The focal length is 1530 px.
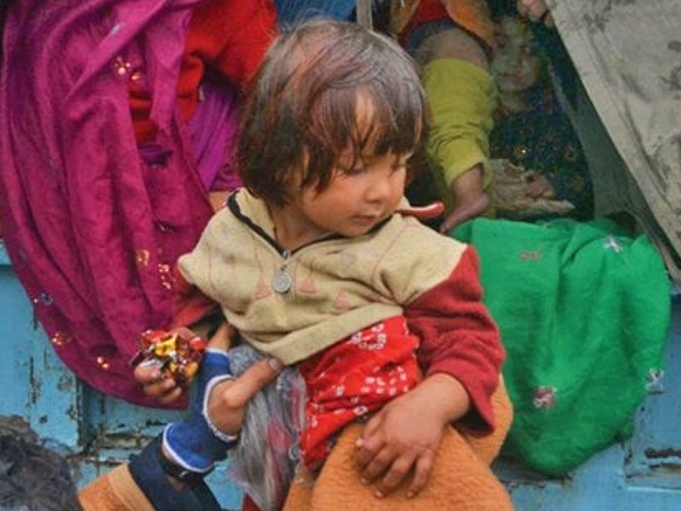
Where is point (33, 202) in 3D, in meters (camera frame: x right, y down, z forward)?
(-0.56, -0.10, 2.85)

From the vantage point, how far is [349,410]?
7.25 feet

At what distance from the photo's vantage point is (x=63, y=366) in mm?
2895

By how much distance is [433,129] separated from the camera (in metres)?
2.94

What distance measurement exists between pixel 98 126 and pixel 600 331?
97 centimetres

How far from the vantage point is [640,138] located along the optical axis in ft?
8.81

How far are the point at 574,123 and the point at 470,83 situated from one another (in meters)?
0.22

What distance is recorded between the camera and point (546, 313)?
8.84 feet

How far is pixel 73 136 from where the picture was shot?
2.80 metres

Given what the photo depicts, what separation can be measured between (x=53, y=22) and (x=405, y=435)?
1170mm

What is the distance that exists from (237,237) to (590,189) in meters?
0.96

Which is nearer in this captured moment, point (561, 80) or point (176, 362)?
point (176, 362)

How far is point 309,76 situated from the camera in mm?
2157

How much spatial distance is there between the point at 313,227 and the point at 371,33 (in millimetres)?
300

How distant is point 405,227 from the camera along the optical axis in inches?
90.1

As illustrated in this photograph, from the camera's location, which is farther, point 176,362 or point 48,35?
point 48,35

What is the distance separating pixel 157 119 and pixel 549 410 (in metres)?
0.87

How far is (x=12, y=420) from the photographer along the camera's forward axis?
294 cm

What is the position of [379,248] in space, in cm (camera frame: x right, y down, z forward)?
(6, -1, 225)

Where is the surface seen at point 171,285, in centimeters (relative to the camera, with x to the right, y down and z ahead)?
(-30, 5, 278)
